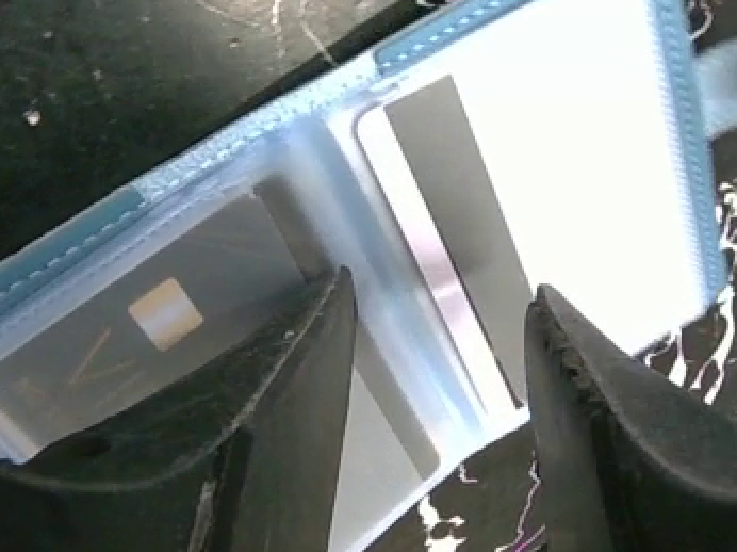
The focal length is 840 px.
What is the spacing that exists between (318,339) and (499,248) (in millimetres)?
60

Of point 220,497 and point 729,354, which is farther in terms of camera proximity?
point 729,354

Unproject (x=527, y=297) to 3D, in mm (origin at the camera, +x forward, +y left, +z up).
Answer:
(173, -33, -4)

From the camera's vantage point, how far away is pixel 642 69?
6.13 inches

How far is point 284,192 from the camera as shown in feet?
0.457

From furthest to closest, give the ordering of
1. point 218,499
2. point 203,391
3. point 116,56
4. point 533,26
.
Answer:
point 533,26 → point 116,56 → point 203,391 → point 218,499

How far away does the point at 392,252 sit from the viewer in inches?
6.01

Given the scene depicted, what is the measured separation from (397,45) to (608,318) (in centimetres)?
8.7

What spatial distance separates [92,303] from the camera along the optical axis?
0.438 feet

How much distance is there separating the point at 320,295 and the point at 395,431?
0.051 metres

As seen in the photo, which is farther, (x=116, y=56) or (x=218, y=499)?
(x=116, y=56)

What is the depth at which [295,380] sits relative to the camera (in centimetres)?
10.0

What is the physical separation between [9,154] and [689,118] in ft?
0.421

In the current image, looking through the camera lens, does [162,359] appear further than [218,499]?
Yes

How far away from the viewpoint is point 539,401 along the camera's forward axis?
121 mm

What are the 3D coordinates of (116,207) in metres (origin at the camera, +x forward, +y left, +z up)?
(0.130, 0.038, 0.011)

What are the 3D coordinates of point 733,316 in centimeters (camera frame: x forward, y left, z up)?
(22.9, -10.3, -1.2)

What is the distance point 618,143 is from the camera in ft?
0.536

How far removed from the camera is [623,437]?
0.078 m

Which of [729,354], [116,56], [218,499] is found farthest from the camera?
[729,354]

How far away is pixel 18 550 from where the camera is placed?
0.148 ft

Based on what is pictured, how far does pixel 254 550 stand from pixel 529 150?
9.7 cm
